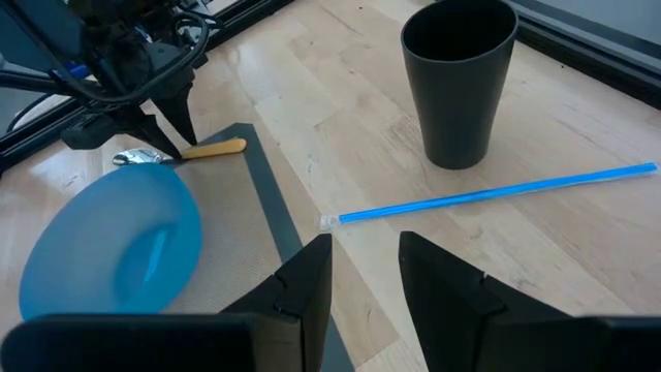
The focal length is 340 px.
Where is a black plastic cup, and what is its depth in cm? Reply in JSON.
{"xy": [460, 32], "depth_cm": 26.4}
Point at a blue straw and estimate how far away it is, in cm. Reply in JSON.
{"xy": [641, 169], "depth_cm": 26.3}
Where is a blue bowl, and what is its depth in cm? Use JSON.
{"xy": [111, 264], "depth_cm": 36.3}
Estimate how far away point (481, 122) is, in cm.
26.5
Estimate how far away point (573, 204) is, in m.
0.267
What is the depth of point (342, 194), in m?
0.338
